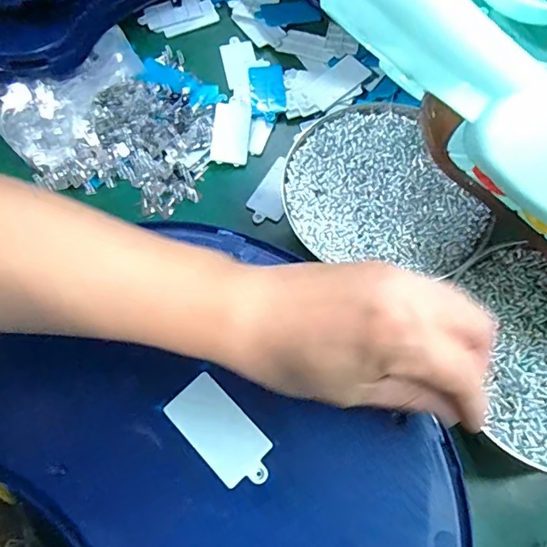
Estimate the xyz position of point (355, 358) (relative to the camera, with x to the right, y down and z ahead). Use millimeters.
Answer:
(33, 35, 191)

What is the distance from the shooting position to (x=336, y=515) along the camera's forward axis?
0.830 ft

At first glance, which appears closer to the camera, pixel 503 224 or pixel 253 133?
pixel 503 224

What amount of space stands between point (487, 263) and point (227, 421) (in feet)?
0.651

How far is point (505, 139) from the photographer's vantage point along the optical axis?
237 millimetres

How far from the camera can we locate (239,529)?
25.0 centimetres

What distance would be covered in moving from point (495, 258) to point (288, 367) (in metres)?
0.189

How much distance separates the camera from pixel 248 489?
0.257m

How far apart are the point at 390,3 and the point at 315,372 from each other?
17.1cm

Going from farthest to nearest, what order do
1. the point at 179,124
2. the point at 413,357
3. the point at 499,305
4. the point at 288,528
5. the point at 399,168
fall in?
the point at 179,124, the point at 399,168, the point at 499,305, the point at 288,528, the point at 413,357

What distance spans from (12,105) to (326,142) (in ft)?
0.928

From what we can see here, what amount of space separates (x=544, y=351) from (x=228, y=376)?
0.197 m

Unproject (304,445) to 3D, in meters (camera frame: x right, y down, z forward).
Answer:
(0.018, 0.097, 0.264)

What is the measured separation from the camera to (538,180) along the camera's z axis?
23.9cm

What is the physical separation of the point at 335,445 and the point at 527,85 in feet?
0.681

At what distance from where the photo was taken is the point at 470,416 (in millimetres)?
213

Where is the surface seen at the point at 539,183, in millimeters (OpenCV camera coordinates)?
(135, -46, 239)

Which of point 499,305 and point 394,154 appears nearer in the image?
point 499,305

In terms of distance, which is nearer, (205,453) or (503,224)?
(205,453)

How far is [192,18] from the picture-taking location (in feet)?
1.613

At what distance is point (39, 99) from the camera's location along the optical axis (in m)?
0.414

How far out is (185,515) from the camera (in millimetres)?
253

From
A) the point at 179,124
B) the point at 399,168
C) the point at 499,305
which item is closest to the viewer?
the point at 499,305
